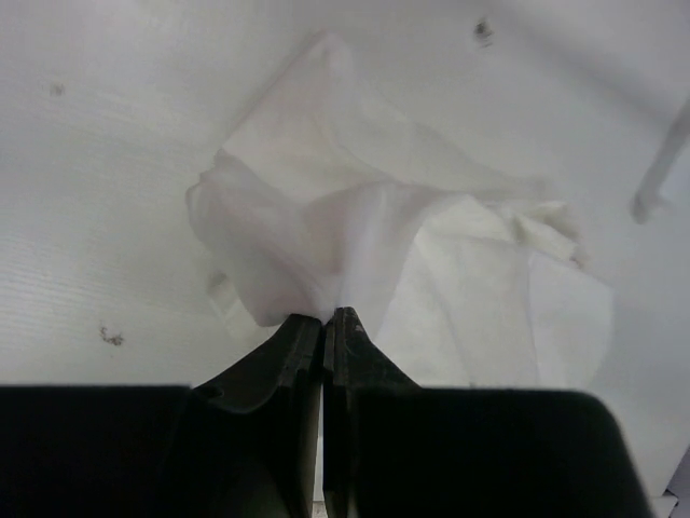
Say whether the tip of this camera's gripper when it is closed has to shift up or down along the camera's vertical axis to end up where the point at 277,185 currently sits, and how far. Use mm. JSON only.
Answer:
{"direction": "up", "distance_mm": 74}

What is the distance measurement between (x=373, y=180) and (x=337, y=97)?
6.6 centimetres

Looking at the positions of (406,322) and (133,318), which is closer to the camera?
(133,318)

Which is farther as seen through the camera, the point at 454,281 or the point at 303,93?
the point at 454,281

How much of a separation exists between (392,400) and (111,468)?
23mm

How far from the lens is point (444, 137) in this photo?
338mm

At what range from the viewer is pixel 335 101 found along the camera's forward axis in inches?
11.77

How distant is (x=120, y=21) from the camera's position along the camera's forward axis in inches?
9.49

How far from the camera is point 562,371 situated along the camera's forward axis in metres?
0.409

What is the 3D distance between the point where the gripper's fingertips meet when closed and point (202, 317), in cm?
18.9

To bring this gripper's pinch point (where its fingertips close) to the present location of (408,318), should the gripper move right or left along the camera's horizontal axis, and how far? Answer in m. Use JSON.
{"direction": "right", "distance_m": 0.057}

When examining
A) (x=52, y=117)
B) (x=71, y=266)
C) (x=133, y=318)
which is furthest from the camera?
(x=133, y=318)

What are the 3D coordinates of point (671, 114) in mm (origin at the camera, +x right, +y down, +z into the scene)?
(335, -152, 422)

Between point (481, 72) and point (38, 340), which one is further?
point (481, 72)

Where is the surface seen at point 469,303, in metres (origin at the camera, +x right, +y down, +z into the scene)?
(0.106, 0.032, 0.347)

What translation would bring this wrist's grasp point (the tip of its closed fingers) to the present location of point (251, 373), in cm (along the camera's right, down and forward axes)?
(-1.2, 0.5, -6.6)

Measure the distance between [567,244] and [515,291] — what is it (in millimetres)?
70

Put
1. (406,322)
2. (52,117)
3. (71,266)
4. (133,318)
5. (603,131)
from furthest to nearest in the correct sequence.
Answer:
(603,131)
(406,322)
(133,318)
(71,266)
(52,117)

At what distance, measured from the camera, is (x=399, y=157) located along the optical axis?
0.329m

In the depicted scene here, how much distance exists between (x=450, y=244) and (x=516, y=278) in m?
0.080

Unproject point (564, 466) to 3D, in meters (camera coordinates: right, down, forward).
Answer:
(0.016, 0.015, 0.030)

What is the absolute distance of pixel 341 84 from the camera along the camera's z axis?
297 millimetres

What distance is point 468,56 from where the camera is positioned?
32.5 centimetres

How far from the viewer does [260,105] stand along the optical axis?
282 mm

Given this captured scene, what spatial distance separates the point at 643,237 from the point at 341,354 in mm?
498

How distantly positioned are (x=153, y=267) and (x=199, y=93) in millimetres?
119

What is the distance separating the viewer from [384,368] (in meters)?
0.088
